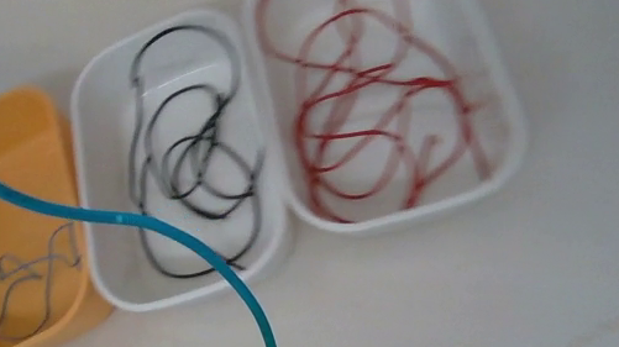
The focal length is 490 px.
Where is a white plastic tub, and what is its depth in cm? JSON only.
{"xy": [446, 17], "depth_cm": 39.5}
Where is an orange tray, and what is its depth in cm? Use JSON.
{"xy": [16, 137], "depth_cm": 49.9}
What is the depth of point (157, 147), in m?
0.464
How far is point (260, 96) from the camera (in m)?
0.372
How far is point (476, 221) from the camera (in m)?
0.363
